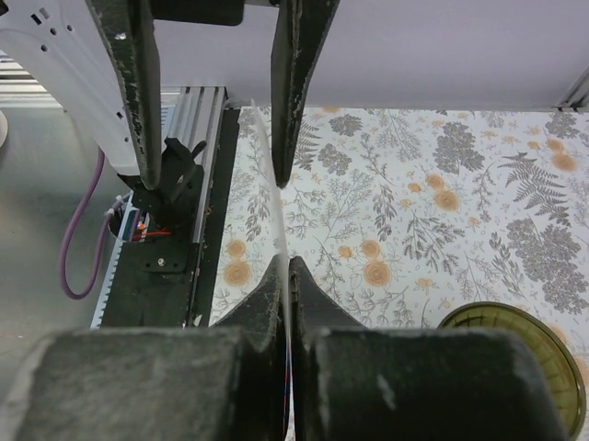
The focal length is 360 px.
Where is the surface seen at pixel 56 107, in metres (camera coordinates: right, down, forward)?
(-0.468, -0.227, 0.706)

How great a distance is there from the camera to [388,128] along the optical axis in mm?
675

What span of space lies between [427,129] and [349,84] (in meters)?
0.182

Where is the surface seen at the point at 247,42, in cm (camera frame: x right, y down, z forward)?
(-8.4, -32.7, 65.5)

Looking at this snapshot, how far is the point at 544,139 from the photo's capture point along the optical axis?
0.658m

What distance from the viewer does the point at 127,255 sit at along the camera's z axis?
1.742ft

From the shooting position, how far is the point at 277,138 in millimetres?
141

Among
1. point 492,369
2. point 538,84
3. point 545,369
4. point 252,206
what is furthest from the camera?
point 538,84

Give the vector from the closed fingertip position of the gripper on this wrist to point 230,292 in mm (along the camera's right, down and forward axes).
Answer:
(-86, 82, 359)

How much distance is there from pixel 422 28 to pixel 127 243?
0.612 metres

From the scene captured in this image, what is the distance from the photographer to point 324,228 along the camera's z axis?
1.844ft

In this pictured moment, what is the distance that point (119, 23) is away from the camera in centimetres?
10.9

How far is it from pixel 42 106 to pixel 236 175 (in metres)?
0.437

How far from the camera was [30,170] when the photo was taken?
623 millimetres

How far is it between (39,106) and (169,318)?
0.541 meters

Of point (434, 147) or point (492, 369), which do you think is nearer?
point (492, 369)

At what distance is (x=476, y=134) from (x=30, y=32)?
0.670 m

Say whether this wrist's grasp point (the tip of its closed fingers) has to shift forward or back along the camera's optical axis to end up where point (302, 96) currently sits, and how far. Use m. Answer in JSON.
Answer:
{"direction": "back", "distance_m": 0.018}

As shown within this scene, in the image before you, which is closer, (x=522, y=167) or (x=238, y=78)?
(x=522, y=167)

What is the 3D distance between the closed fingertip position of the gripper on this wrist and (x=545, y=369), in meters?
0.253

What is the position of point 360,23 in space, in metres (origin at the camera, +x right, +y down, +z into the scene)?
(0.117, -0.345, 0.621)

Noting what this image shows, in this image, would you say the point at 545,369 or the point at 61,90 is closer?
the point at 545,369

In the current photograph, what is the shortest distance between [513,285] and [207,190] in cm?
48.7

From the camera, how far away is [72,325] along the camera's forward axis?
48.2 centimetres

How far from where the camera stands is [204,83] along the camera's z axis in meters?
0.734

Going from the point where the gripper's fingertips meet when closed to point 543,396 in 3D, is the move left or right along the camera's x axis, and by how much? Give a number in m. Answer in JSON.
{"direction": "right", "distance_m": 0.024}

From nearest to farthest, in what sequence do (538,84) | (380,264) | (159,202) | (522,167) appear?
1. (159,202)
2. (380,264)
3. (522,167)
4. (538,84)
